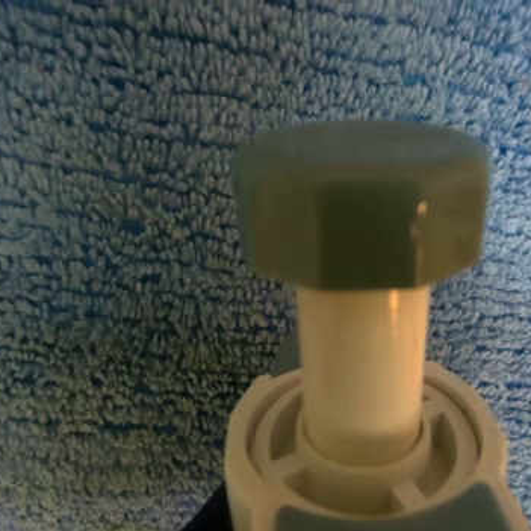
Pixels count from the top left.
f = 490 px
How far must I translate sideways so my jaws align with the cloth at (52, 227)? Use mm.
43mm left, approximately.
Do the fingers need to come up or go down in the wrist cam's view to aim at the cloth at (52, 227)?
Up, in the camera frame.
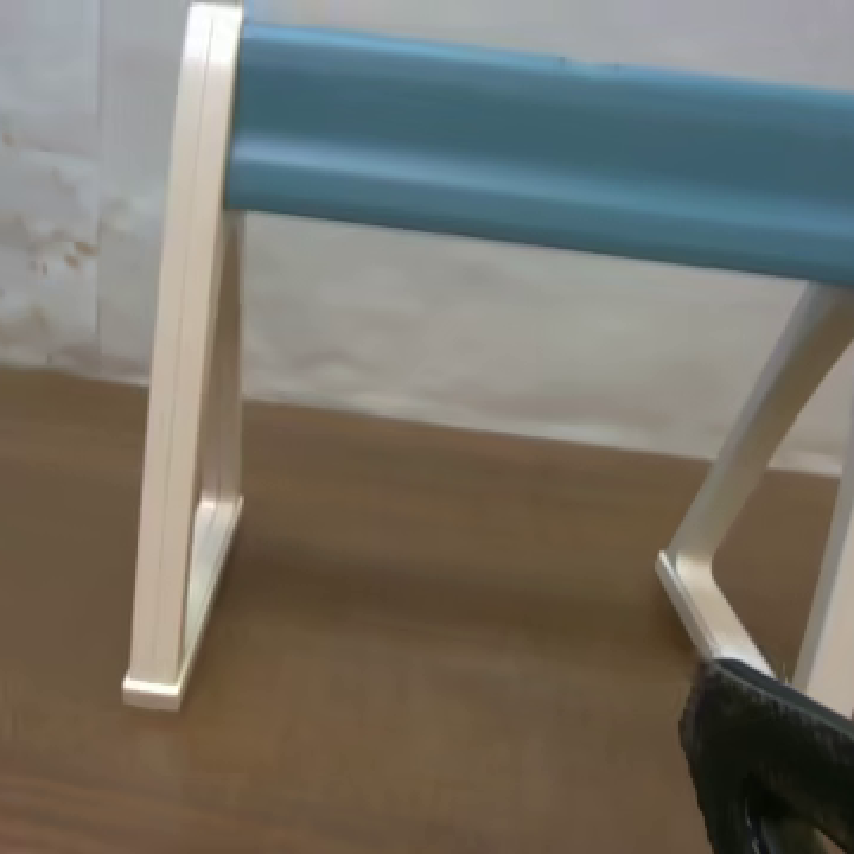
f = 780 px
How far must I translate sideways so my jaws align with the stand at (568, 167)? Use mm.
88mm right, approximately.
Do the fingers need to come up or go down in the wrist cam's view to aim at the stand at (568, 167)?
Up, in the camera frame.
